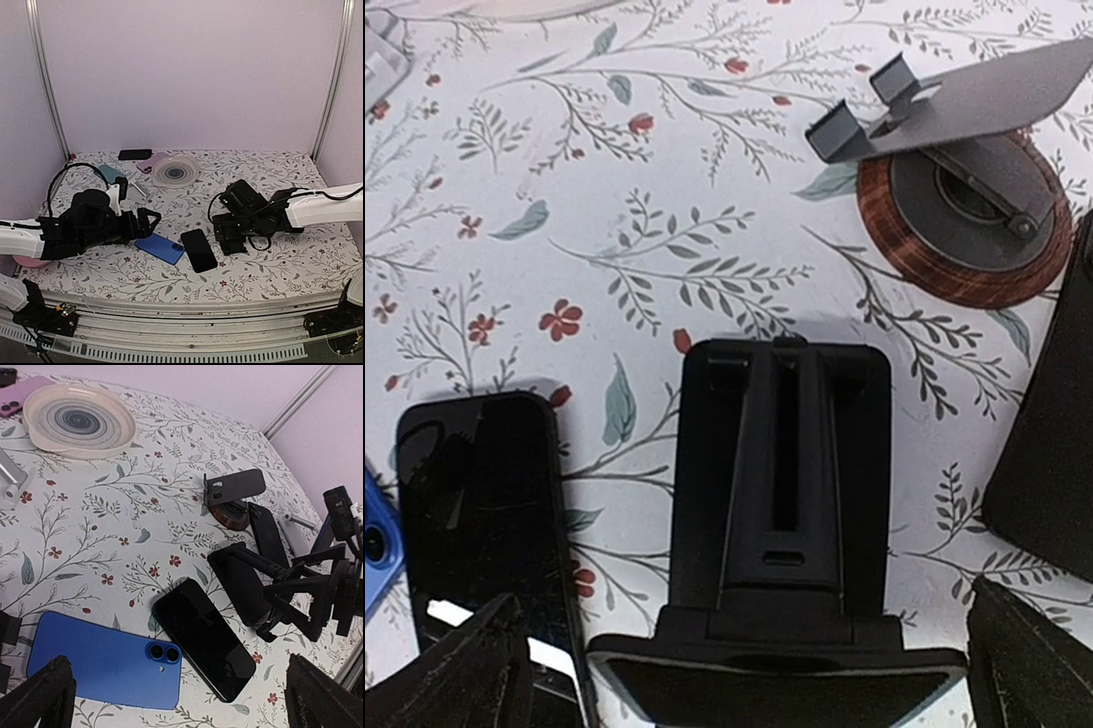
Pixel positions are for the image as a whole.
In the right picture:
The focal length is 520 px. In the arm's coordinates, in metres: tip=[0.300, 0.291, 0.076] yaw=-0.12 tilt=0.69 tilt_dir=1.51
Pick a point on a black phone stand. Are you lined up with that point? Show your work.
Black phone stand: pixel (777, 469)
Where the gripper would land if lowered straight down: (748, 625)
Gap right in the image: about 0.007 m
Gap up in the image: about 0.032 m
Image right, in the arm's axes = (cos(yaw), sin(yaw)) = (cos(-0.12), sin(-0.12)) = (0.993, -0.120)
Image up, in the arm's axes = (-sin(yaw), cos(yaw)) = (0.120, 0.993)
Move = gap right * image right + gap up * image up = 0.007 * (0.993, -0.120) + 0.032 * (0.120, 0.993) = (0.011, 0.031) m
New position = tip + move = (0.300, 0.291) + (0.011, 0.031) = (0.311, 0.322) m
Length of the move = sqrt(0.011^2 + 0.031^2) = 0.033 m
Lined up (within 0.02 m)? 0.033 >= 0.02, so no
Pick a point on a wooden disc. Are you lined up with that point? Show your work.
Wooden disc: pixel (959, 197)
Where the gripper would land if lowered straight down: (748, 625)
Gap right in the image: about 0.080 m
Gap up in the image: about 0.128 m
Image right, in the arm's axes = (cos(yaw), sin(yaw)) = (cos(-0.12), sin(-0.12)) = (0.993, -0.120)
Image up, in the arm's axes = (-sin(yaw), cos(yaw)) = (0.120, 0.993)
Move = gap right * image right + gap up * image up = 0.080 * (0.993, -0.120) + 0.128 * (0.120, 0.993) = (0.095, 0.118) m
New position = tip + move = (0.300, 0.291) + (0.095, 0.118) = (0.395, 0.409) m
Length of the move = sqrt(0.095^2 + 0.118^2) = 0.151 m
Lined up (within 0.02 m)? 0.151 >= 0.02, so no
